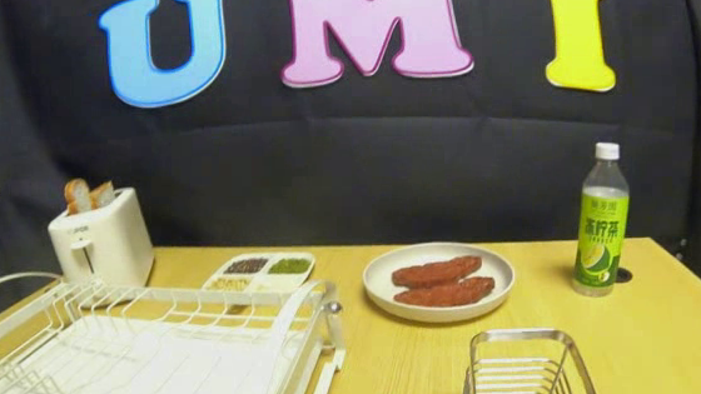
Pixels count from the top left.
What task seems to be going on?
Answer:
It looks like a food preparation or table-tidying task, though no action is plainly under way.
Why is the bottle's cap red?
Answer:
The bottle's cap is actually white, not red.
Depth-wise, the green bottle @ (601, 224) or the white toaster @ (103, 237): which comes first?
Answer:
The green bottle.
How much more distant from the viewpoint is the point at (147, 103) than the point at (83, 347)?
Answer:
Approximately 13.2 inches.
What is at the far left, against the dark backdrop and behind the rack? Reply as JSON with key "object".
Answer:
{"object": "white toaster"}
